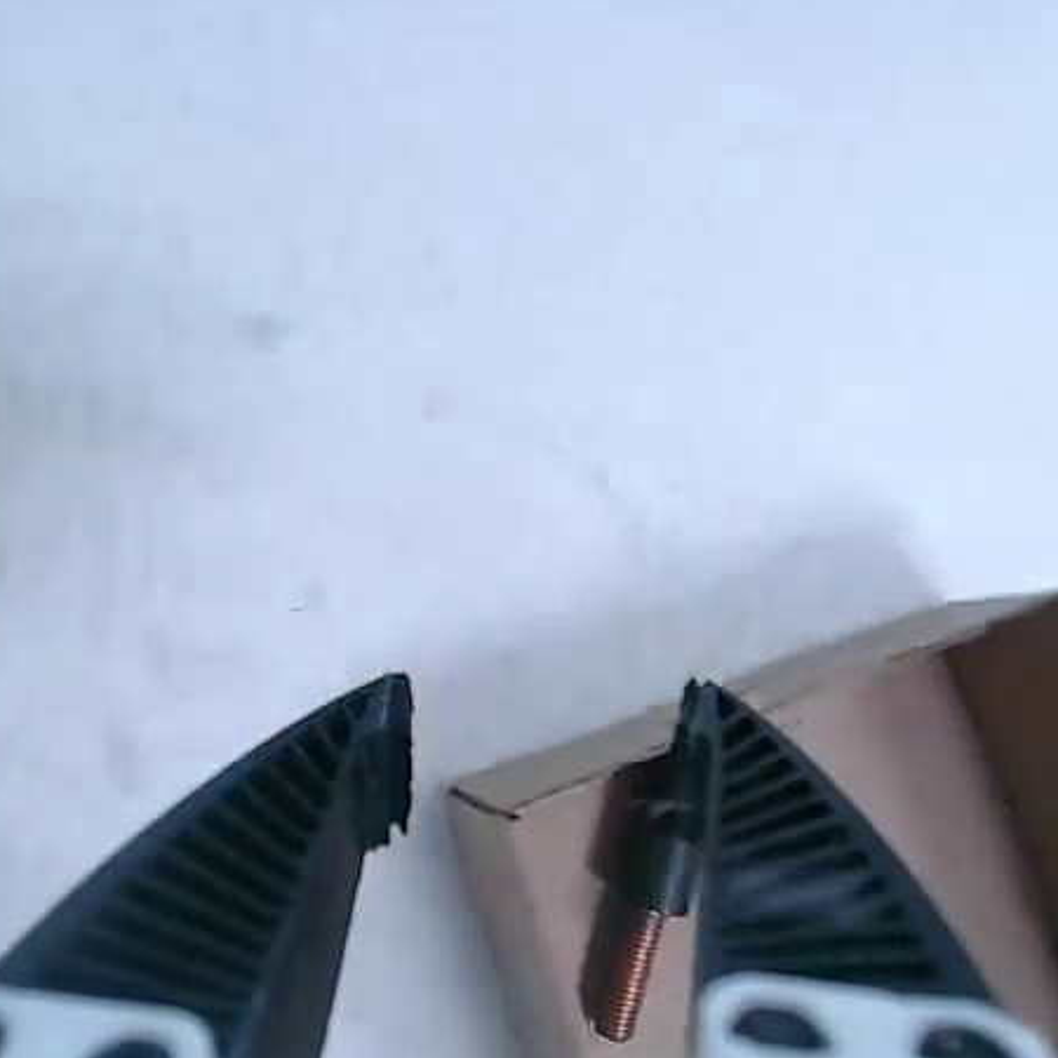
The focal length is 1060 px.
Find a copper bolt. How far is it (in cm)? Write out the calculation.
Position in the image: (633, 960)
Edges: (609, 1040), (647, 912)
Size in the image = √((647 − 609)² + (1040 − 912)²) = 134 px
Actual size ≈ 3.0 cm
Distance = focal length × actual size / size in the image = 1060 × 3.0 / 134 = 23.7 cm
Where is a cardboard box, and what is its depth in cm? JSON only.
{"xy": [979, 725], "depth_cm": 27.9}
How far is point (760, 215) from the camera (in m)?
0.28
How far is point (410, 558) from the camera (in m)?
0.25
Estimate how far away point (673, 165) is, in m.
0.28
